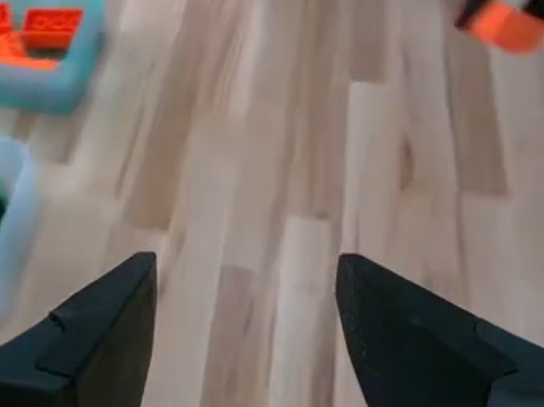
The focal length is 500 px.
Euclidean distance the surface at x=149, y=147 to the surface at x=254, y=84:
113 millimeters
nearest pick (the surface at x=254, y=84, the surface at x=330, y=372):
The surface at x=330, y=372
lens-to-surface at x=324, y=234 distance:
392 millimeters
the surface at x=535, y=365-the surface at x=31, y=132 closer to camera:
The surface at x=535, y=365
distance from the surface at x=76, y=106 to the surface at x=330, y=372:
294 millimeters
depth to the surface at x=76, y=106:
415 millimeters
